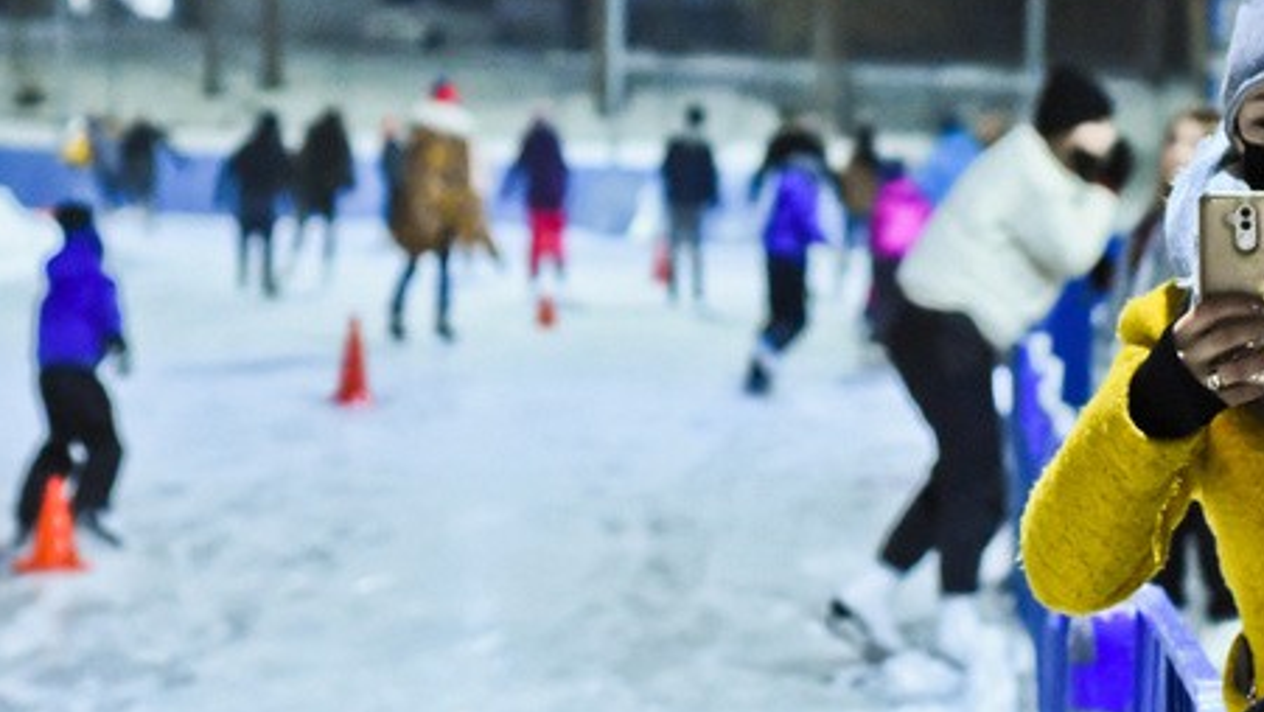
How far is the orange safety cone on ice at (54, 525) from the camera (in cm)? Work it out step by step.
Endpoints: (55, 475), (55, 575)
Physical size ≈ 33.1 cm
Size in pixels = 575 − 475 = 100 px
Focal length ≈ 3300 px
Depth = focal length × physical size ÷ size in pixels = 3300 × 33.1 ÷ 100 = 1092.3 cm
